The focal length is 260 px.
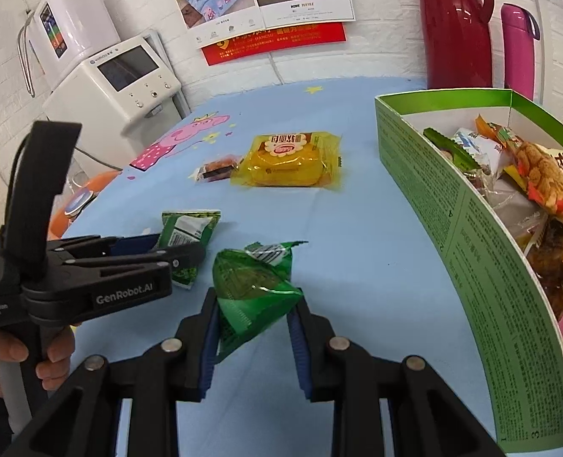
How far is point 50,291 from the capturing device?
78 mm

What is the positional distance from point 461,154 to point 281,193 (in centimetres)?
16.8

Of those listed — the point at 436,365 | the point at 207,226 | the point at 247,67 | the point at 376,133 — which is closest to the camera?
the point at 436,365

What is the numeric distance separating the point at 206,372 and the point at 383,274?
0.14m

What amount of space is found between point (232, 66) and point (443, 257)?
0.64 metres

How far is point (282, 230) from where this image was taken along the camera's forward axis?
0.22 m

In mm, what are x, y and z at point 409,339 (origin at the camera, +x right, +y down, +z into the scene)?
(78, 65, 131)

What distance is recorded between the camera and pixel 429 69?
1.139ft

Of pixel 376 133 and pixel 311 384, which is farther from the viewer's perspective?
pixel 376 133

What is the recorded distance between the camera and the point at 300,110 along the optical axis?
40.8cm

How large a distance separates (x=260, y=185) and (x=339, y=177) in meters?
0.08

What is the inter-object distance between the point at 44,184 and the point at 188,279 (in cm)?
13.4

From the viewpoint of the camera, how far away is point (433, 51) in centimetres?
30.9

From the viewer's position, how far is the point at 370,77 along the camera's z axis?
0.48m

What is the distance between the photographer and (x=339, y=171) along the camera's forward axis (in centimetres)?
25.9

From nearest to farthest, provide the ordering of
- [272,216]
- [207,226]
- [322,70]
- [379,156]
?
[207,226], [272,216], [379,156], [322,70]

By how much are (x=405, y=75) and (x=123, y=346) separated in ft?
2.12

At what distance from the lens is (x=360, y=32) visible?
40.7cm

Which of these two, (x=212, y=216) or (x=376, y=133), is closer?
(x=212, y=216)

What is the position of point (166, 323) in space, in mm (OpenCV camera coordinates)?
(-88, 74, 177)

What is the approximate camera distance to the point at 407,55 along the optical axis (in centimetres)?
40.6

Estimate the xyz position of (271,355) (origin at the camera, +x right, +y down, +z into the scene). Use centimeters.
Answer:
(-0.4, 7.8, 14.5)

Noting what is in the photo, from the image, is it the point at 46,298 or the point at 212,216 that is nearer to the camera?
the point at 46,298
